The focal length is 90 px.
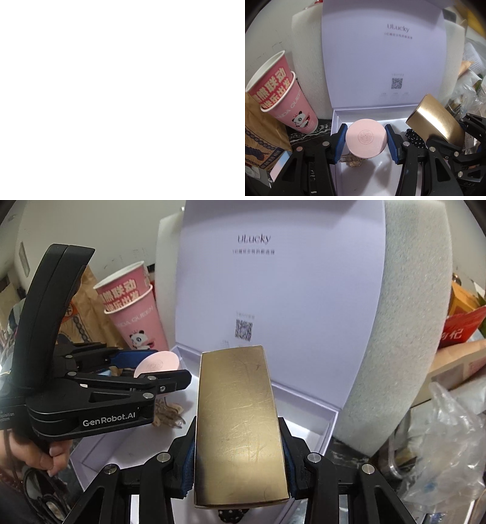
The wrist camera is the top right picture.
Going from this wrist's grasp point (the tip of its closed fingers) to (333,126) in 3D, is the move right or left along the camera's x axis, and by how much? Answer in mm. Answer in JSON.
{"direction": "left", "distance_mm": 54}

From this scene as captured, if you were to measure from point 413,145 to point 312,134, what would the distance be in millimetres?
213

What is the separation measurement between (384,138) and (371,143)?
0.053 ft

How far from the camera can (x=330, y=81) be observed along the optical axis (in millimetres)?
136

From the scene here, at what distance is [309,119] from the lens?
0.16 meters

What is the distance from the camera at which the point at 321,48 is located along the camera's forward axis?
110 mm

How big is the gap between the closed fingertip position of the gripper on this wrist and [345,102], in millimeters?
54

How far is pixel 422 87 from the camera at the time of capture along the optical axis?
14.9 centimetres

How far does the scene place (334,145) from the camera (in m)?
0.08

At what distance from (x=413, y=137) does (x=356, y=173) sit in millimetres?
135

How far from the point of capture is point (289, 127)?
19.2 centimetres

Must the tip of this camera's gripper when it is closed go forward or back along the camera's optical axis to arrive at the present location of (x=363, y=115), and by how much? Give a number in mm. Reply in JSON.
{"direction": "forward", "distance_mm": 52}

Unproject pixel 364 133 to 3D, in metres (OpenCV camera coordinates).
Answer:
(-0.001, 0.036, 0.103)

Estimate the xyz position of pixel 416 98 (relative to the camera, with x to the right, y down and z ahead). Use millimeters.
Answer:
(100, -8, 160)

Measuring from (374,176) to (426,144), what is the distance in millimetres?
117

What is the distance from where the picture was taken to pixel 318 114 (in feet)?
0.65

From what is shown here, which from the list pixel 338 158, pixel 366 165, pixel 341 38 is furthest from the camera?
pixel 366 165

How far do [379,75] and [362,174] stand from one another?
184 millimetres

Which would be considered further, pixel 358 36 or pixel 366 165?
pixel 366 165

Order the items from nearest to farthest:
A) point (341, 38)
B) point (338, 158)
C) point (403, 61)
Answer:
point (338, 158) → point (341, 38) → point (403, 61)

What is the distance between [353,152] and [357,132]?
0.02 m

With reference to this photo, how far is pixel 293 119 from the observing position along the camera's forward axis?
0.398ft

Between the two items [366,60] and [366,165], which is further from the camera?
[366,165]

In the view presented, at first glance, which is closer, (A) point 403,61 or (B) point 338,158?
(B) point 338,158

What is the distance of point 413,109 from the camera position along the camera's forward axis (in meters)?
0.18

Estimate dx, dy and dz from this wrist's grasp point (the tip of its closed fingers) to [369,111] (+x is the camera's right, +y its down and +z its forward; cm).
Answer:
(0.7, -1.6, 4.3)

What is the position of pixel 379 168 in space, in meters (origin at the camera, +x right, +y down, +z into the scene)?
(0.029, 0.131, 0.146)
